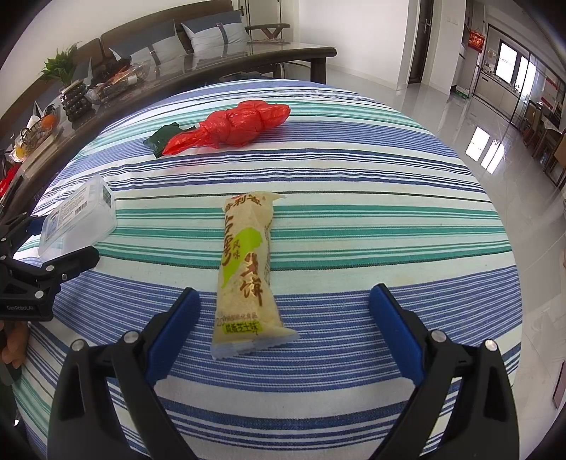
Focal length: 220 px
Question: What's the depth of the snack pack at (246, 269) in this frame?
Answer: 9.5 centimeters or so.

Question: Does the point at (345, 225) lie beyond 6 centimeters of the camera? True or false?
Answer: True

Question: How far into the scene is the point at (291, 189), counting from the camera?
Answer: Estimated at 16.2 centimeters.

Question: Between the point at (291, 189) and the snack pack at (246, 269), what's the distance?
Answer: Estimated: 8.7 centimeters.

